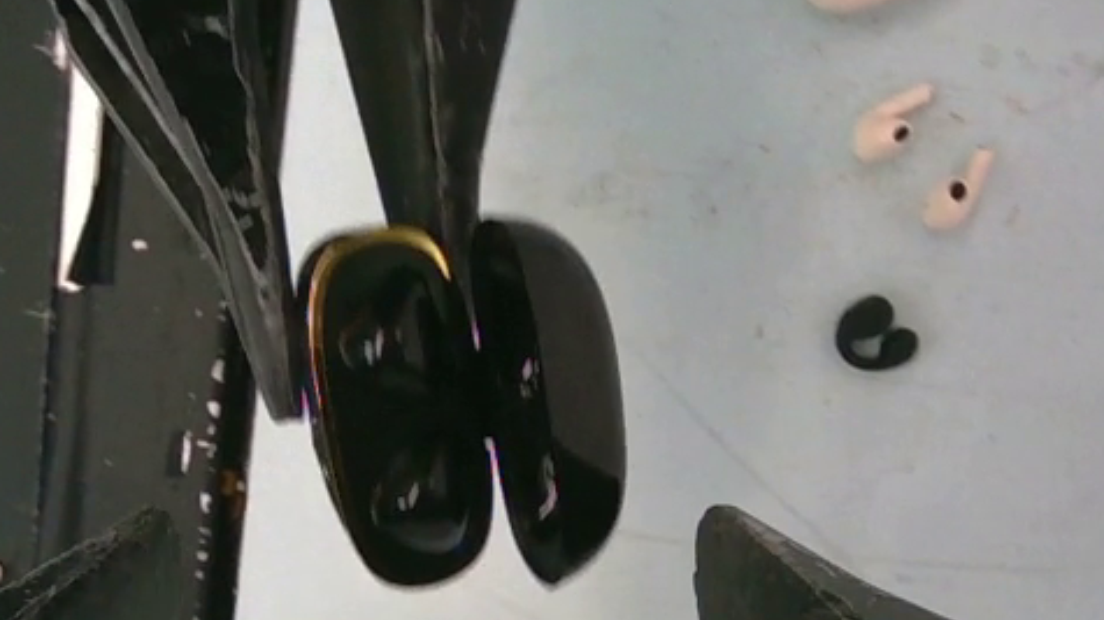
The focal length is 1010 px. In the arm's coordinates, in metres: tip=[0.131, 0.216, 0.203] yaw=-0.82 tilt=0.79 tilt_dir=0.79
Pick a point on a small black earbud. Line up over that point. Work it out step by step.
Small black earbud: pixel (877, 344)
Going straight down, the gripper lands at: (433, 530)
Offset right in the picture ≈ 0.137 m
Offset up in the picture ≈ 0.020 m
Picture right, in the arm's axes = (cos(yaw), sin(yaw)) = (cos(-0.82), sin(-0.82)) = (0.682, -0.731)
Picture up, in the arm's axes = (-sin(yaw), cos(yaw)) = (0.731, 0.682)
Move = offset right × picture right + offset up × picture up = 0.137 × (0.682, -0.731) + 0.020 × (0.731, 0.682) = (0.108, -0.087) m
New position = tip + move = (0.131, 0.216) + (0.108, -0.087) = (0.239, 0.129) m
Distance to move = √(0.108² + (-0.087)²) = 0.139 m
Already lined up (within 0.02 m)? 0.139 ≥ 0.02, so no
